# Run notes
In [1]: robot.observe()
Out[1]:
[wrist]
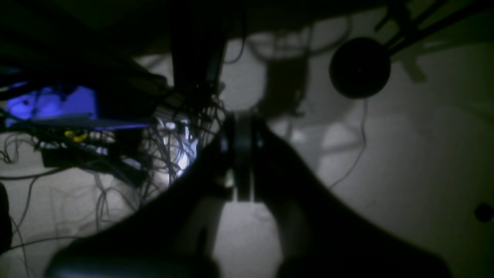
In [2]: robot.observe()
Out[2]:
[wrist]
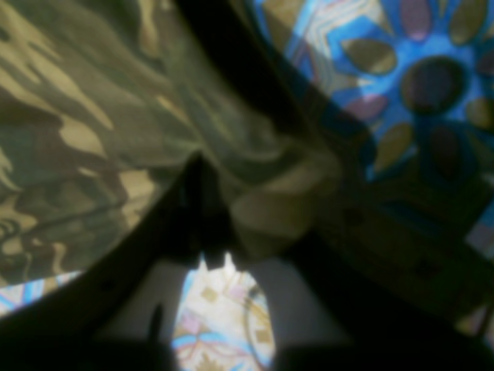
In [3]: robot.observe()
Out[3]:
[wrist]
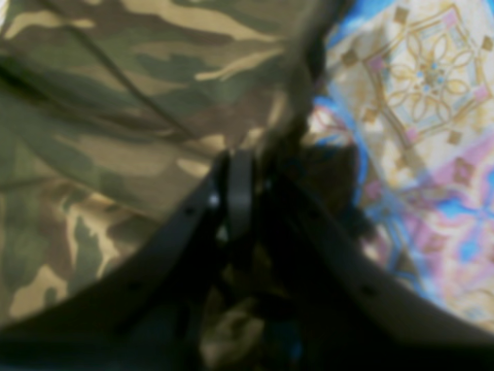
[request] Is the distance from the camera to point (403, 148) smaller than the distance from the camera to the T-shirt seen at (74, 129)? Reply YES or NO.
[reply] NO
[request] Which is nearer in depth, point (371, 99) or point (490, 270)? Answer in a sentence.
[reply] Between point (371, 99) and point (490, 270), the lens is nearest to point (371, 99).
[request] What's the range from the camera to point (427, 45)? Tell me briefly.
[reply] Point (427, 45) sits 16.2 centimetres from the camera.
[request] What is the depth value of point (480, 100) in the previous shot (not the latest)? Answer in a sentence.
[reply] The depth of point (480, 100) in the previous shot (not the latest) is 9.8 centimetres.
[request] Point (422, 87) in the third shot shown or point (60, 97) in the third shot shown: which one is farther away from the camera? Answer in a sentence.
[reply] Of point (422, 87) in the third shot shown and point (60, 97) in the third shot shown, the one sitting further away is point (422, 87) in the third shot shown.
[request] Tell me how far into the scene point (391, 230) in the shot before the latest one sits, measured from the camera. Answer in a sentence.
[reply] The camera depth at point (391, 230) in the shot before the latest one is 10.1 centimetres.
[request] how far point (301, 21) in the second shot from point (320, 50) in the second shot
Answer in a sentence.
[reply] Going straight from point (301, 21) in the second shot to point (320, 50) in the second shot covers 1.0 centimetres.
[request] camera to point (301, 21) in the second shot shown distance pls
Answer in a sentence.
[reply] The range from the camera to point (301, 21) in the second shot shown is 8.8 centimetres.
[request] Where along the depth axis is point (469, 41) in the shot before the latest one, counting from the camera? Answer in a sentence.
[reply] The camera sees point (469, 41) in the shot before the latest one at a depth of 9.3 centimetres.
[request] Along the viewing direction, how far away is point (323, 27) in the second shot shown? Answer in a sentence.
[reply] Seen from the camera, point (323, 27) in the second shot shown lies at a depth of 8.7 centimetres.
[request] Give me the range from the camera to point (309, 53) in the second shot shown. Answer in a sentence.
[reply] Seen from the camera, point (309, 53) in the second shot shown lies at a depth of 8.9 centimetres.
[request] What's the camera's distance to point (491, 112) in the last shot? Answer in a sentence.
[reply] From where the picture was taken, point (491, 112) in the last shot is about 17.2 centimetres away.
